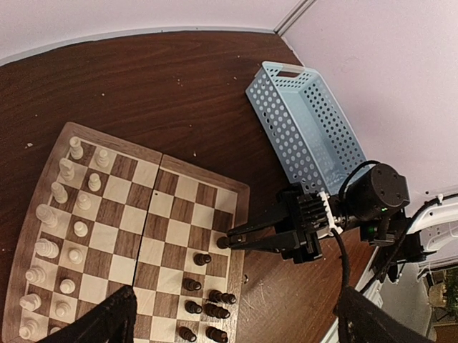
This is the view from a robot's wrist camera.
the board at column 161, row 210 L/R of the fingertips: left
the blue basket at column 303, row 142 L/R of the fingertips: right
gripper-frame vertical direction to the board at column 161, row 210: down
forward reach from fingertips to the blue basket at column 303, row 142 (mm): 329
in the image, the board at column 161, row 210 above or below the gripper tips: above
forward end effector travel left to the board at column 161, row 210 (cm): 18.4
